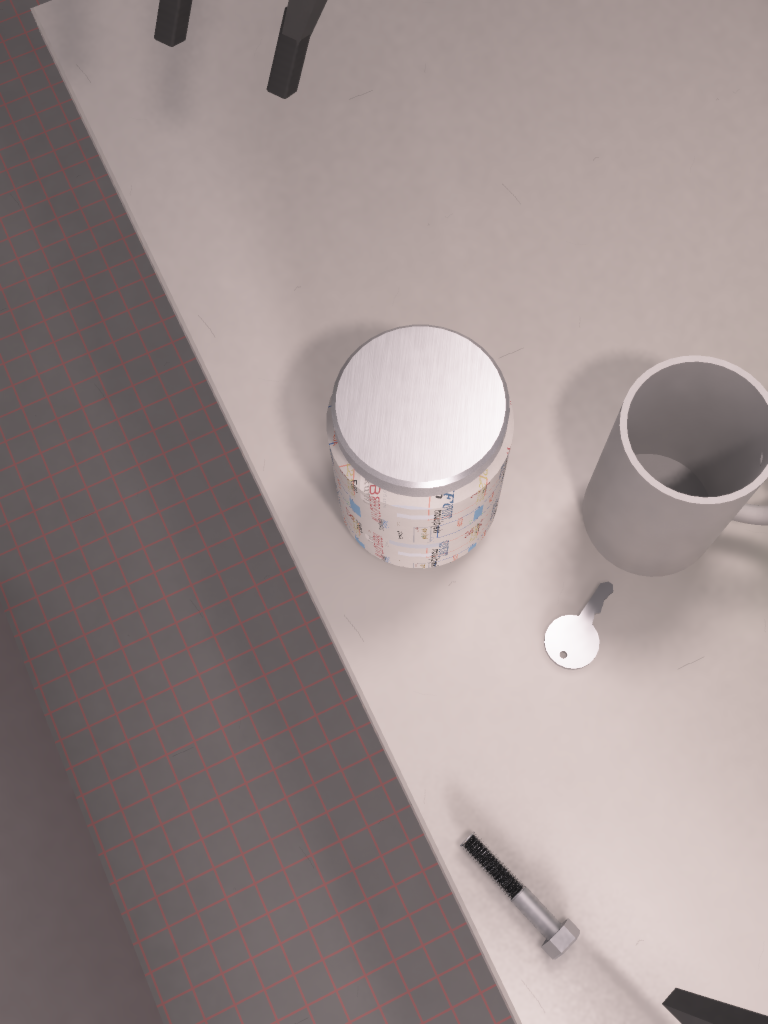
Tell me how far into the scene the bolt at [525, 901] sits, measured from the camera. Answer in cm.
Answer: 52.2 cm
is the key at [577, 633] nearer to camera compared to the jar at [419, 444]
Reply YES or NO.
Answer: NO
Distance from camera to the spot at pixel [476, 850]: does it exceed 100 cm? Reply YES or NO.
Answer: NO
